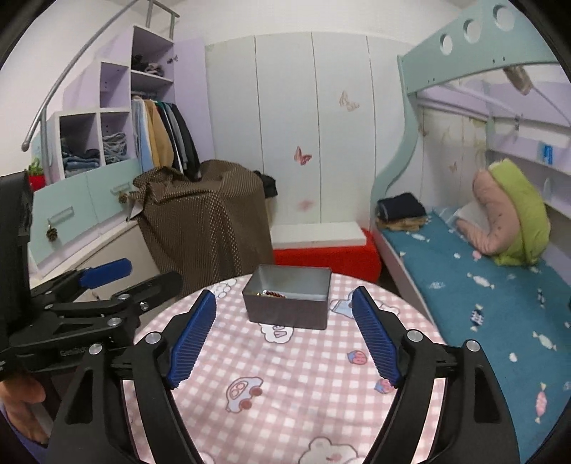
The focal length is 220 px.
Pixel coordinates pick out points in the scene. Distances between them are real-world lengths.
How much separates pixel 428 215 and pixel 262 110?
1.476 meters

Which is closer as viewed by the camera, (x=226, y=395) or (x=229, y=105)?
(x=226, y=395)

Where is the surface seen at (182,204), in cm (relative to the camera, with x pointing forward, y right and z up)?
(86.4, -41.6, 13.9)

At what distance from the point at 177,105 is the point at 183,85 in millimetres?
168

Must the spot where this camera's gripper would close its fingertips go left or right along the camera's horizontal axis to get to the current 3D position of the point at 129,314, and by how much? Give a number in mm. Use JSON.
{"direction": "left", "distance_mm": 79}

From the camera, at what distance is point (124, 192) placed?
2.851 ft

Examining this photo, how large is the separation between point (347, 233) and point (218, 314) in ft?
3.874

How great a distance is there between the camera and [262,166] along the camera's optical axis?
1.528m

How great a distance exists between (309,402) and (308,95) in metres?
1.595

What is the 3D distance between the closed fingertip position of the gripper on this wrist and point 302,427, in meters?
0.213

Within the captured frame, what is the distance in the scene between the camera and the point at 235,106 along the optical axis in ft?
4.441

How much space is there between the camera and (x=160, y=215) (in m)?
0.900

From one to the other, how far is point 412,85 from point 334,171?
2.859 feet

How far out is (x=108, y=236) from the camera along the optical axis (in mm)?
722

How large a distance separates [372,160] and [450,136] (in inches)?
29.36

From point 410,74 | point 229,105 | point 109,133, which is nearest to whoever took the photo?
point 109,133

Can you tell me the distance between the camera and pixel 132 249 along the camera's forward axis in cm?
85.6

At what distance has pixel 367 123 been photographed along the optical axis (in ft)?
4.307

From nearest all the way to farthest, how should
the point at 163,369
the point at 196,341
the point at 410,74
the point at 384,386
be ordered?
the point at 163,369 < the point at 196,341 < the point at 384,386 < the point at 410,74

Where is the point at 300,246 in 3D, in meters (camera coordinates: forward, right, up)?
(1.411, 0.122, -0.055)

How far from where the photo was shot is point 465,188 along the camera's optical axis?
1.354 meters

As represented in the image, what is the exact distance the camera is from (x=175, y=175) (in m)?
1.148

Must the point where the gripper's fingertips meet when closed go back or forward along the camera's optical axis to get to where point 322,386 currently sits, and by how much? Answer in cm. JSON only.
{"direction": "forward", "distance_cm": 12.3}

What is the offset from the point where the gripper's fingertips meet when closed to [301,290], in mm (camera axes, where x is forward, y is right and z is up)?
(315, 40, -72)

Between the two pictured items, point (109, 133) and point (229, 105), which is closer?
point (109, 133)

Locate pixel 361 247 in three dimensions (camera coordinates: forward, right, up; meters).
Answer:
(1.333, 0.507, -0.066)

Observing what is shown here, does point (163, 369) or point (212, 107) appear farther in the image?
point (212, 107)
